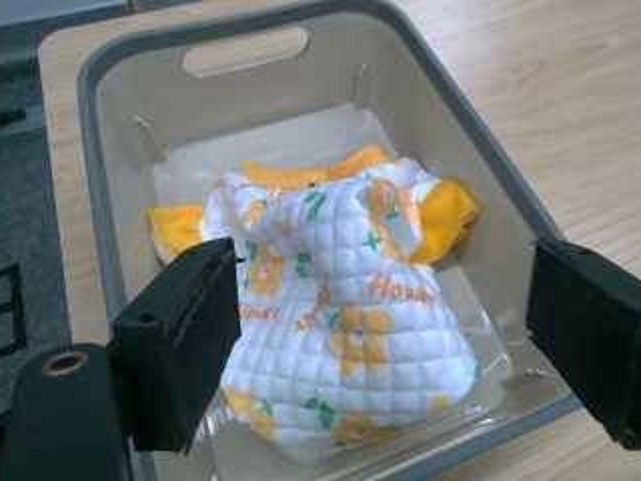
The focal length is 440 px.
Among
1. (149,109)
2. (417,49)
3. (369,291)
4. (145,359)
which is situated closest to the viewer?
(145,359)

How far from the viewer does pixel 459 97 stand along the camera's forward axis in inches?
9.20

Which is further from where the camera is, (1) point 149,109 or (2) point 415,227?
(1) point 149,109

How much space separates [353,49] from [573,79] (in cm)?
21.0

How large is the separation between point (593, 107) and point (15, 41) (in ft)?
4.710

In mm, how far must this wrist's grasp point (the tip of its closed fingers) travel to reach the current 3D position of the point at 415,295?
61

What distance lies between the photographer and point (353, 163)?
0.261 metres

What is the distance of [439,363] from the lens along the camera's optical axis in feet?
0.533

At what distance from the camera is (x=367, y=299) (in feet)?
0.546

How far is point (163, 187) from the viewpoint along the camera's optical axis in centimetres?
30.8

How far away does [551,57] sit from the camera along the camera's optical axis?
1.259 feet

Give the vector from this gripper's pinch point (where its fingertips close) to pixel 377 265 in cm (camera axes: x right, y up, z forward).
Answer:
(0.8, -0.2, 5.4)

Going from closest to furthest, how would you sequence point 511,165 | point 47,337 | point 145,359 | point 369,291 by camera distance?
1. point 145,359
2. point 369,291
3. point 511,165
4. point 47,337

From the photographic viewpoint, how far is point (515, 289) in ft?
0.744

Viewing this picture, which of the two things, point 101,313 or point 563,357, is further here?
point 101,313

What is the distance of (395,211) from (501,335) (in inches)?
4.30

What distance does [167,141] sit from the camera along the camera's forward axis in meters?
0.316

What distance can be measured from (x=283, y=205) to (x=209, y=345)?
0.129 m

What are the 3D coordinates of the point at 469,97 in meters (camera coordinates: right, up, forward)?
(0.125, 0.120, 0.359)

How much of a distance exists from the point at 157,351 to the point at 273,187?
0.203 m

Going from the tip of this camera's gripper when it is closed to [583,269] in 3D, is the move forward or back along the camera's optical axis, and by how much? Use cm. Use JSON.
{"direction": "back", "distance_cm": 3.3}

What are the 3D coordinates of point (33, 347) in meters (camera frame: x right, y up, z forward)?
(-0.551, -0.206, 0.853)

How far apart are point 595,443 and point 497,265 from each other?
0.111 metres

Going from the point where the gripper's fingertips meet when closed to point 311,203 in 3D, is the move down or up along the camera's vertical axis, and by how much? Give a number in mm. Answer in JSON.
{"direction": "up", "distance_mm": 24}

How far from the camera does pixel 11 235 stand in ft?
3.174

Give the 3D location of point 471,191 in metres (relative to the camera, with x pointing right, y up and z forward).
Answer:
(0.085, 0.028, 0.241)

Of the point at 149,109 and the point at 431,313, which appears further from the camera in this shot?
the point at 149,109
